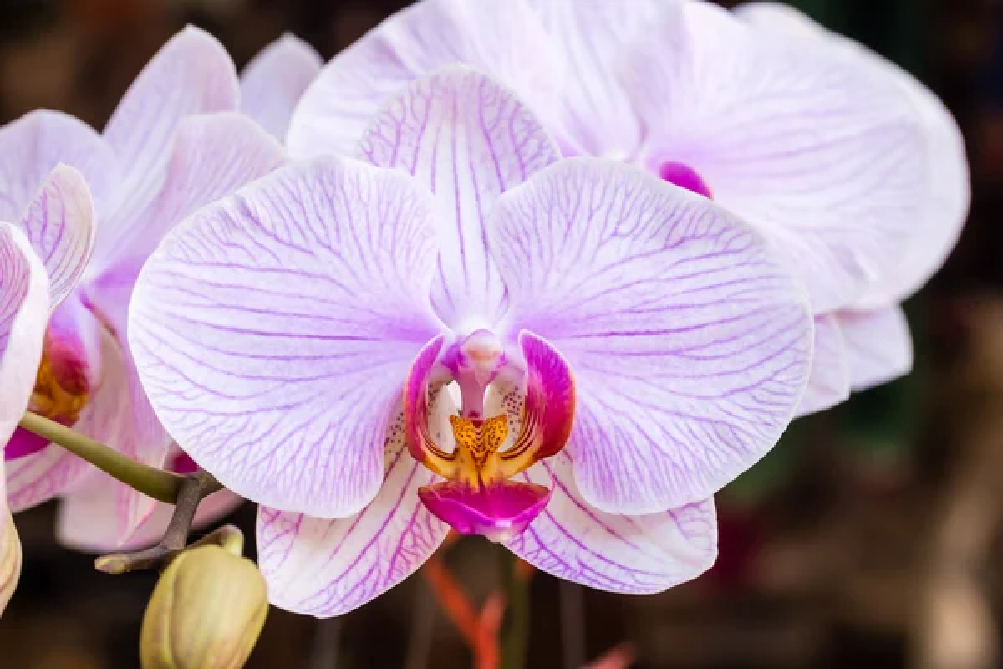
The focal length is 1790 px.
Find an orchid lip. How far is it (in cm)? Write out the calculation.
Position in the image: (490, 435)
Edges: (472, 532), (522, 333)
Apparent size = sqrt((522 - 472)^2 + (532 - 333)^2) = 205 px
True size ≈ 2.9 cm
Distance from the camera = focal length * true size / apparent size = 1790 * 2.9 / 205 = 25.3 cm
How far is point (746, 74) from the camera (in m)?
0.302
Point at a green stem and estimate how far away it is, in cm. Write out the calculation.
Position in the image: (107, 459)
Edges: (24, 417), (178, 494)
Apparent size = sqrt((178 - 24)^2 + (494 - 417)^2) = 172 px
True size ≈ 2.4 cm
Distance from the camera = focal length * true size / apparent size = 1790 * 2.4 / 172 = 25.0 cm
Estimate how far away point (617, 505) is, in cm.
26.0
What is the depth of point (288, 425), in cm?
25.3
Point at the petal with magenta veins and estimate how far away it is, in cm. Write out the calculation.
Position in the image: (290, 331)
Edges: (236, 492), (346, 161)
Apparent size = sqrt((346 - 236)^2 + (492 - 161)^2) = 349 px
True size ≈ 4.9 cm
Distance from the camera = focal length * true size / apparent size = 1790 * 4.9 / 349 = 25.1 cm
